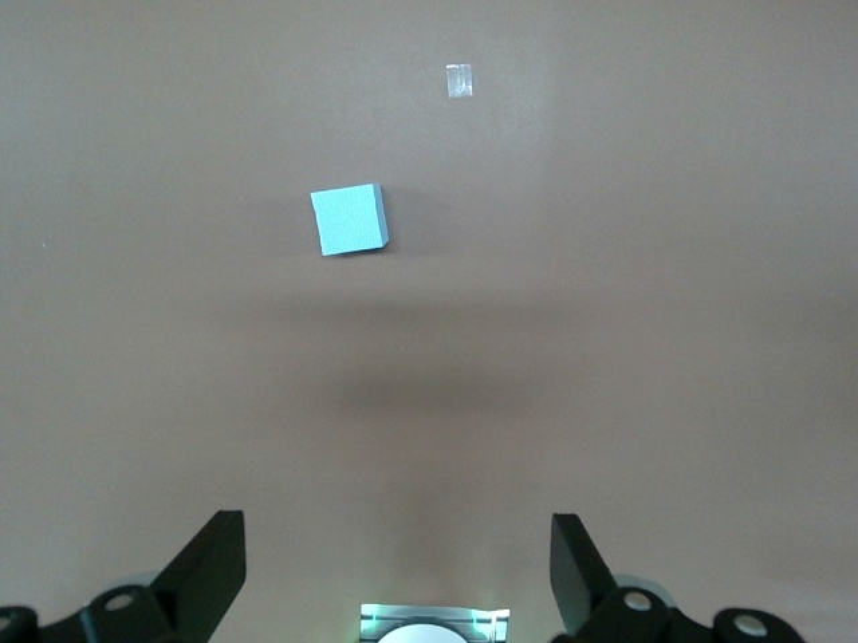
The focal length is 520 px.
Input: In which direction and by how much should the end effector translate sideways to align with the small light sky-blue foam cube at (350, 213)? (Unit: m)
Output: It comes to 0.069 m left.
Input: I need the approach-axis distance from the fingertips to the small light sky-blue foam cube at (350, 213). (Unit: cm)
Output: The small light sky-blue foam cube at (350, 213): 34.7 cm.
